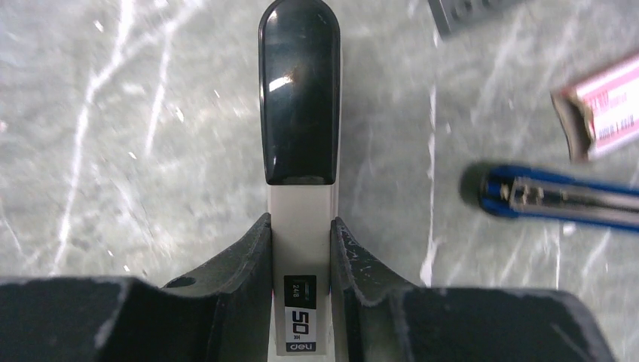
Question: how far is the hand from the box at pixel [595, 103] at the finger tips
Answer in a sentence.
Answer: The box at pixel [595, 103] lies roughly 15.7 cm from the fingertips.

